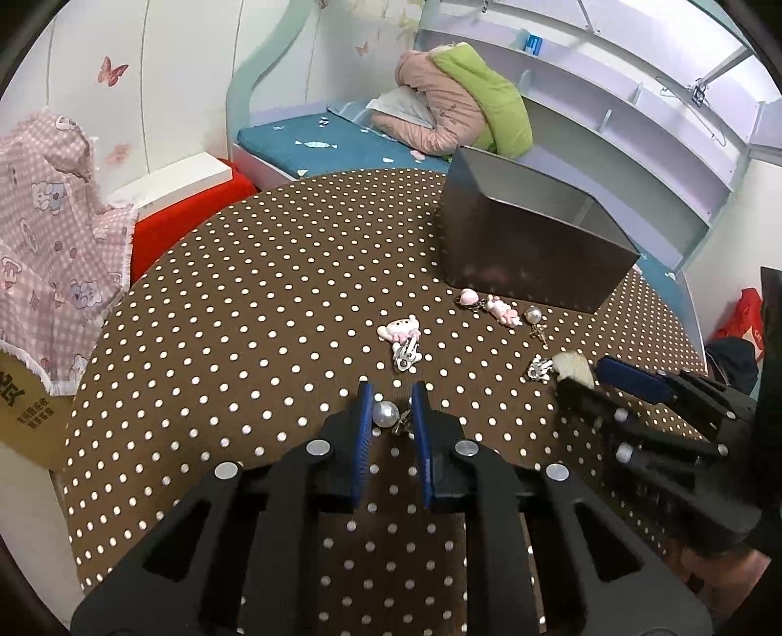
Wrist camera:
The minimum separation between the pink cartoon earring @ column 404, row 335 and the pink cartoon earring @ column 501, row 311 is 3.1 centimetres.
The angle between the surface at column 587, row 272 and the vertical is 1°.
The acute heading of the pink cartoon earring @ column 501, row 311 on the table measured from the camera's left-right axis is 18°.
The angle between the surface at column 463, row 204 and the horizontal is 88°.
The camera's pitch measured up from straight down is 41°.
